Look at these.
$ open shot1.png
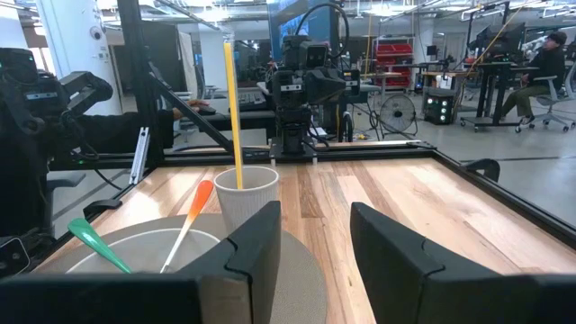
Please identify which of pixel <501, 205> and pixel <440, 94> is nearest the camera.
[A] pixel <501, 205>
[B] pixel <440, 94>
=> [A]
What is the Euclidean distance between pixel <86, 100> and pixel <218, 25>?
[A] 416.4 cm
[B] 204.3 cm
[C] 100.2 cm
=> [A]
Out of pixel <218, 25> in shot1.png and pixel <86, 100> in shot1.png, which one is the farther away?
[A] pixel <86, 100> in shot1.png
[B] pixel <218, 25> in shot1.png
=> [B]
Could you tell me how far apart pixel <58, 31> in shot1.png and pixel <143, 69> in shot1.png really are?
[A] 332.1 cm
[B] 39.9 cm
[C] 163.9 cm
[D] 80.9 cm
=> [A]
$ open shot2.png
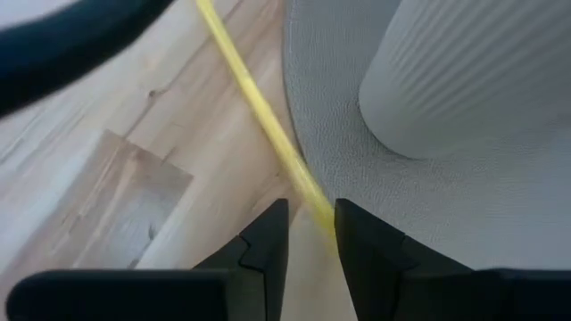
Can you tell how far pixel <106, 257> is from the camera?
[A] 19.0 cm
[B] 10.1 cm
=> [B]
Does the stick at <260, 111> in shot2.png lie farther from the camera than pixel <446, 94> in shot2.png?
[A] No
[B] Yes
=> [B]
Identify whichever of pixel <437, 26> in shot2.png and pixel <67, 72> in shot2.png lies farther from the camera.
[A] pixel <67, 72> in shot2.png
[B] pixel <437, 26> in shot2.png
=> [A]
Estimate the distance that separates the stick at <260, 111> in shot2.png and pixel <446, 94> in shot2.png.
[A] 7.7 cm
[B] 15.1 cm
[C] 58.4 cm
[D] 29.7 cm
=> [A]
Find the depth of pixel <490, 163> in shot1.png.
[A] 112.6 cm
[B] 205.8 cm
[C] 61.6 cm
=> [C]
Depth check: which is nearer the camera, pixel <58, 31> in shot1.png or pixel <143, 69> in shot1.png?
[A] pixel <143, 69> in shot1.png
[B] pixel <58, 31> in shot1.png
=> [A]
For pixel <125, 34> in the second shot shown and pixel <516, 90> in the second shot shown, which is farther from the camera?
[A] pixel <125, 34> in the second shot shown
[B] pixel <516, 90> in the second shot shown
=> [A]
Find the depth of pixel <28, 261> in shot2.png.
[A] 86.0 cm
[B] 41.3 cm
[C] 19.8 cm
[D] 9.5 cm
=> [D]
